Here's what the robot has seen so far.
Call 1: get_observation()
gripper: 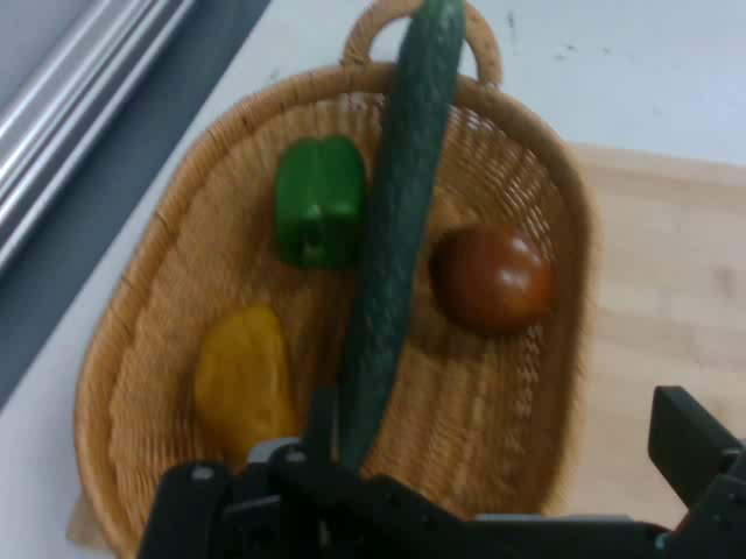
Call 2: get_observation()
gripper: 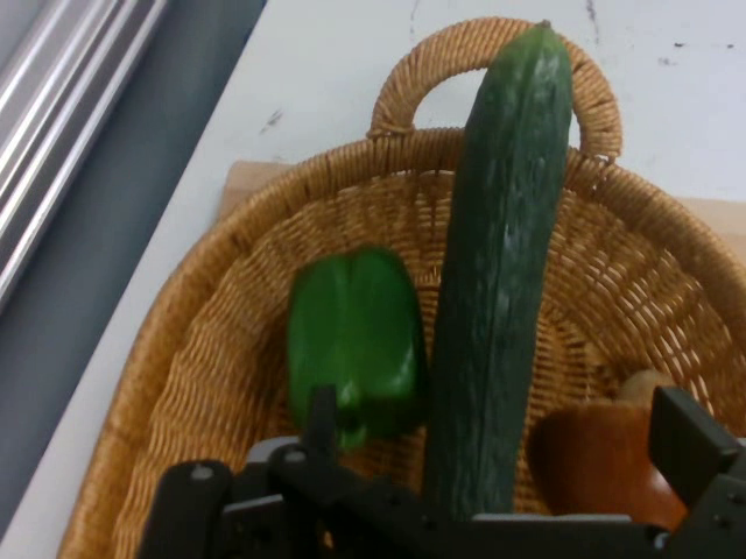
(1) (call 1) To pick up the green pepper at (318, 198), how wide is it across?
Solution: The real width of the green pepper at (318, 198) is roughly 0.057 meters.
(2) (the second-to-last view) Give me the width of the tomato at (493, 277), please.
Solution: A grasp on the tomato at (493, 277) requires a jaw opening of about 0.071 meters.
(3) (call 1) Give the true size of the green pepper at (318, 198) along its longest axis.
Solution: Measured end to end, the green pepper at (318, 198) is approximately 0.084 meters.
